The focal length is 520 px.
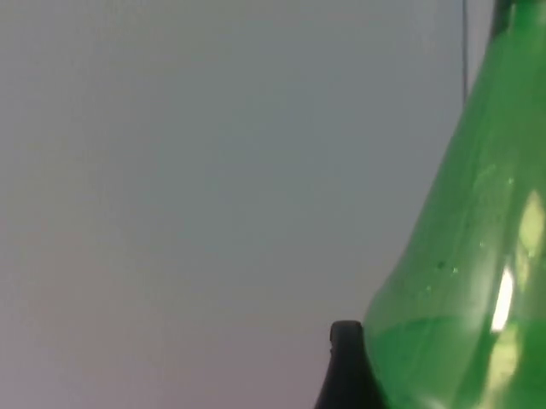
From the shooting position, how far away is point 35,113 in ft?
0.725

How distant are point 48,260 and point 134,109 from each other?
0.255 feet

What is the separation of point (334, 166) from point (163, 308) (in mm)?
113

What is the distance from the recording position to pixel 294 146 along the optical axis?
0.861 feet

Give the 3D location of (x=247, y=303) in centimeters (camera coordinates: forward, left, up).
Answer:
(27.4, 1.5, -4.7)

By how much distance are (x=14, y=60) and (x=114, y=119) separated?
4.4cm

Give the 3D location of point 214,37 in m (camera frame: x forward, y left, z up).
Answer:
(0.239, 0.028, 0.080)

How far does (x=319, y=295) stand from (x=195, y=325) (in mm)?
69

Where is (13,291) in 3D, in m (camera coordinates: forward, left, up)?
(0.234, 0.116, -0.034)

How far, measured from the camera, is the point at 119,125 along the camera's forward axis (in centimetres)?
23.3

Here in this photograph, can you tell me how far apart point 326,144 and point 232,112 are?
0.052 metres

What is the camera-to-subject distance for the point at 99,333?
25.1 centimetres

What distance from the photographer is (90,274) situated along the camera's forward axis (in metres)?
0.243

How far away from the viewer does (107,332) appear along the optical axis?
0.828 ft

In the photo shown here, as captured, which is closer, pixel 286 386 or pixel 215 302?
pixel 215 302

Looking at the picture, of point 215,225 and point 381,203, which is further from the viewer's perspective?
point 381,203

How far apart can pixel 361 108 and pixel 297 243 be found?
0.077 meters

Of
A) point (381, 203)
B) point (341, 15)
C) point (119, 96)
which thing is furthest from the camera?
point (381, 203)

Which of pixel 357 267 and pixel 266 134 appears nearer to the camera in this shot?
pixel 266 134

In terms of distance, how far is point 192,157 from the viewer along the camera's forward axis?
247 millimetres

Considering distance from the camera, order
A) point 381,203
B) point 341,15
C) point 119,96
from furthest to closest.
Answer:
point 381,203 > point 341,15 > point 119,96

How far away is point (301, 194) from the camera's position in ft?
0.885

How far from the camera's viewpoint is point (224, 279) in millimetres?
266
